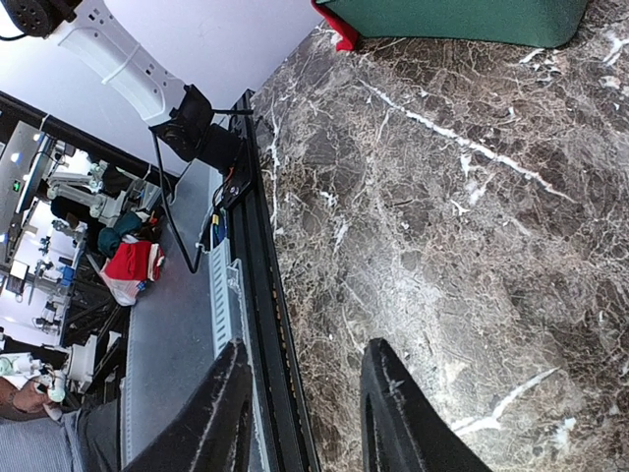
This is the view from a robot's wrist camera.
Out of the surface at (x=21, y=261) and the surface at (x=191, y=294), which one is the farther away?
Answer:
The more distant is the surface at (x=21, y=261).
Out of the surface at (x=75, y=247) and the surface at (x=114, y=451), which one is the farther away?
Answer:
The more distant is the surface at (x=75, y=247).
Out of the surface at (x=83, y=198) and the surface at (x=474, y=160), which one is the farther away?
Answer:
The more distant is the surface at (x=83, y=198).
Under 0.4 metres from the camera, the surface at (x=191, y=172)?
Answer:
No.
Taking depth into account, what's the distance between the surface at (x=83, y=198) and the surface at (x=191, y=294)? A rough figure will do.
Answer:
About 1.02 metres apart.
